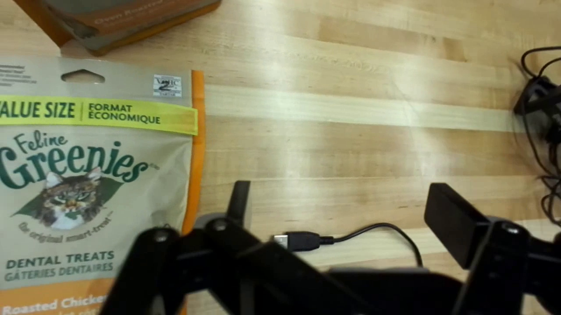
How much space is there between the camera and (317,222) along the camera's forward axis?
0.983 feet

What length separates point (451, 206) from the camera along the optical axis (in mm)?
138

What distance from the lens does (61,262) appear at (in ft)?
0.62

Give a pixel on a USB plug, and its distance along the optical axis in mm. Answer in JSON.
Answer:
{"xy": [303, 241], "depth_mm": 286}

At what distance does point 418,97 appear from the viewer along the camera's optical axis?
1.176 ft

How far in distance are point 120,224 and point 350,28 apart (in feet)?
0.93

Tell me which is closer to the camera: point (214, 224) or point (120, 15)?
point (214, 224)

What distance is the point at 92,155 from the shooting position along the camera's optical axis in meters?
0.23

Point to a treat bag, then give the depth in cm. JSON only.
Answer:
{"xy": [87, 197], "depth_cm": 21.2}

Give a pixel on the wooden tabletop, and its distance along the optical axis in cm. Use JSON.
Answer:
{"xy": [350, 144], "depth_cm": 32.1}

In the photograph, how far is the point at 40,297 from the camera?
0.594ft

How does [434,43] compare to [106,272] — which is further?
[434,43]

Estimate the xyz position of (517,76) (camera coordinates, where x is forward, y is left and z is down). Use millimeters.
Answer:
(425, -313, -108)

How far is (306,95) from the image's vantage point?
309 millimetres

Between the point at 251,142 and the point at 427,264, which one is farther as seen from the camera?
the point at 427,264

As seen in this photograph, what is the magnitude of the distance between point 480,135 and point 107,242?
40.2 cm

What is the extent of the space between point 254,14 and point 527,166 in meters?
0.39

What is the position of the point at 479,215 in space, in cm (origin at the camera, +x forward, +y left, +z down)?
(12.7, -7.8, 2.3)

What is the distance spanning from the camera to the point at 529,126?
41.6 centimetres

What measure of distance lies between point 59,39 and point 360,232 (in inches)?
11.58
